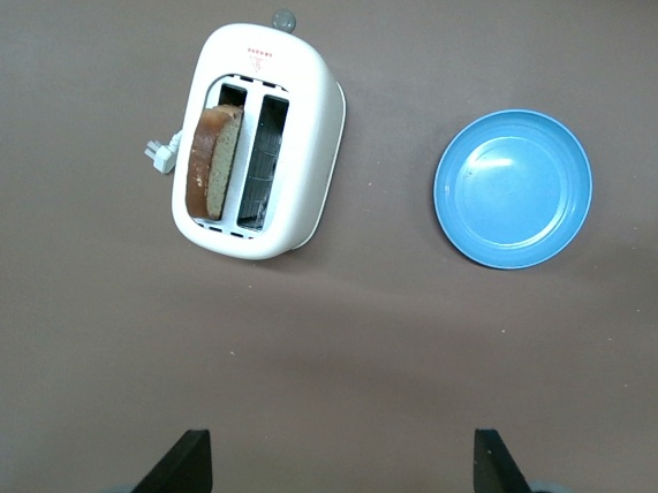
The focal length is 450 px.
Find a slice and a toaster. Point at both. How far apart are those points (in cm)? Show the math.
Slice: at (219, 127), depth ≈ 38.3 cm
Toaster: at (255, 68), depth ≈ 41.2 cm
Offset across the image ≈ 6.8 cm
Depth offset = 41.2 - 38.3 = 2.9 cm
Distance = sqrt(offset across the image^2 + depth offset^2) = sqrt(6.8^2 + 2.9^2) = 7.4 cm
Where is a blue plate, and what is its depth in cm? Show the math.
Pixel: (513, 177)
Edge pixels: (513, 110), (513, 267)
Span in the image = 267 - 110 = 157 px
Real span ≈ 19.7 cm
Depth = focal length * real span / span in the image = 450 * 19.7 / 157 = 56.5 cm
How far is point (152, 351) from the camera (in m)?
0.635
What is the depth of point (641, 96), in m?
0.556
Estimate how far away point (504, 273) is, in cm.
59.9
